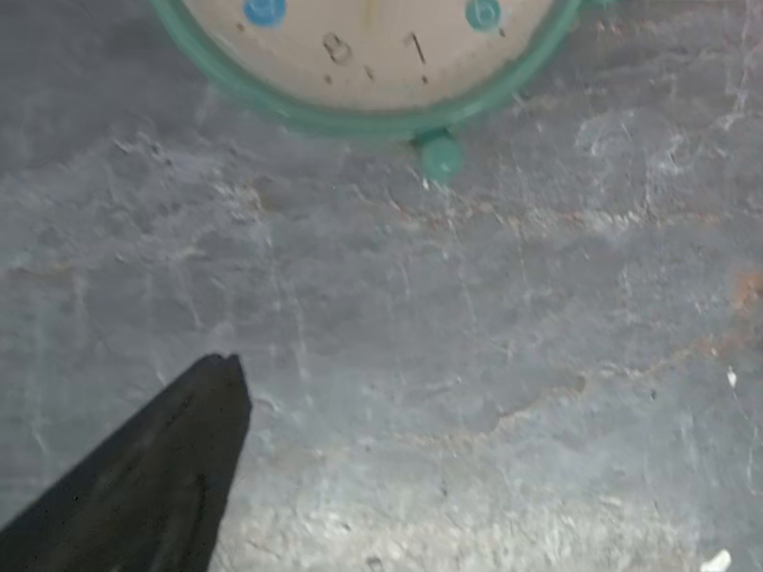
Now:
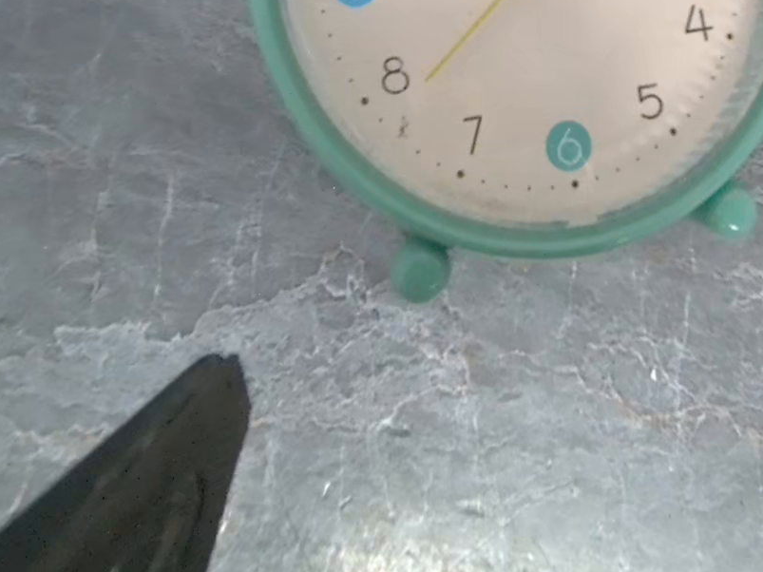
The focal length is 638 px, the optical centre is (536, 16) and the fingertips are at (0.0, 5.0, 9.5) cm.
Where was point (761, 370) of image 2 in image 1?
[516, 170]
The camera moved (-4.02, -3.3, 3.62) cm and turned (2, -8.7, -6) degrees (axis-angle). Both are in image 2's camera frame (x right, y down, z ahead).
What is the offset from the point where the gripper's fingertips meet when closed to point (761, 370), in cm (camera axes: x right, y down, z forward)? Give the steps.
Match in image 1: (516, 170)
Lens distortion: small
Without the rotation = (516, 170) rotated by (-2, 8.7, 6) degrees = (596, 197)
Disparity in y = 197 - 370 = -173 px
Pixels from centre = 197 - 16 = 181 px
Depth = (focal length × move down - pixels from centre × move ahead) / disparity = (638 × (-3.3) - 181 × 3.62) / (-173) = (-2105.4 - 655.22) / (-173) = -2760.62 / (-173) = 16.0 cm
Right of the camera ≈ 5.6 cm
Down from the camera ≈ 8.3 cm
Offset = (right, down, depth) - fingertips = (5.6, 8.3, 16.0) - (0.0, 5.0, 9.5) = (5.6, 3.3, 6.5) cm
Would the fingertips close on that exact spot? no
